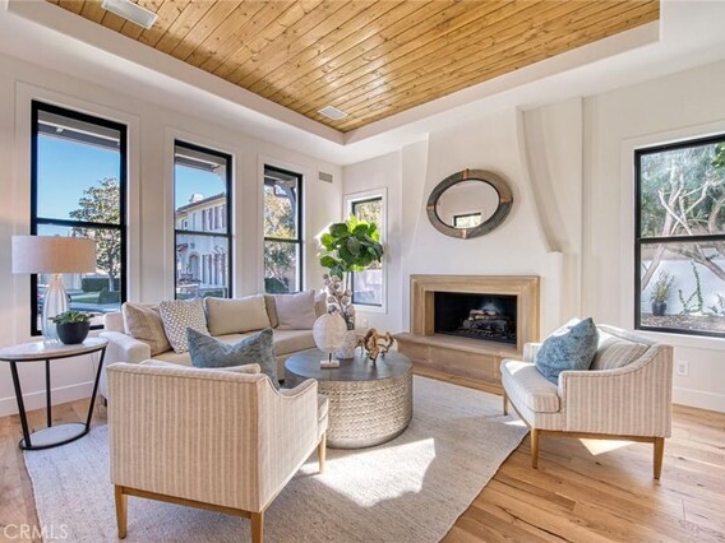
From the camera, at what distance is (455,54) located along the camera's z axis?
317 cm

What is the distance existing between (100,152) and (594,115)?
498cm

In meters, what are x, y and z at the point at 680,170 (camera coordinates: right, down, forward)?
(2.91, -0.93, 3.22)

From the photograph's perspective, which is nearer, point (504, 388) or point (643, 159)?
point (504, 388)

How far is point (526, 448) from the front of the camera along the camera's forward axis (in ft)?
7.81

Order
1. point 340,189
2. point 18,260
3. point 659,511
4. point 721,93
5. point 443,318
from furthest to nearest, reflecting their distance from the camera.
point 340,189, point 443,318, point 721,93, point 18,260, point 659,511

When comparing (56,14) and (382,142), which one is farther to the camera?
(382,142)

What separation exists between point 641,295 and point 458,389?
6.44 ft

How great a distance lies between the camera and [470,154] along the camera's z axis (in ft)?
13.8

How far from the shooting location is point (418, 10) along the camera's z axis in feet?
8.61

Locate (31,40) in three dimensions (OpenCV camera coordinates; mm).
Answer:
(-2551, -1786, 2728)

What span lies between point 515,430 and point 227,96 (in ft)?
13.4

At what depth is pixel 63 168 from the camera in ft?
10.8

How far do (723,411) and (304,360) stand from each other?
11.5 ft

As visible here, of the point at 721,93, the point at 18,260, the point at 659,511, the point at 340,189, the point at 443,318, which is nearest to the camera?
the point at 659,511

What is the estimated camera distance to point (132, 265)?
3656 millimetres

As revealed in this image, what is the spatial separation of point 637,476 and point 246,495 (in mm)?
2197

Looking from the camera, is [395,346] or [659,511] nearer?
[659,511]

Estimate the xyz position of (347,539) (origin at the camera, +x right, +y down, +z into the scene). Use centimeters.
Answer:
(-6, 120, 158)

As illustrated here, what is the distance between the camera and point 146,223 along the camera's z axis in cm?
376

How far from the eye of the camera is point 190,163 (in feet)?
14.0

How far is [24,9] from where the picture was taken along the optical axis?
2480 millimetres

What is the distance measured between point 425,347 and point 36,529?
139 inches
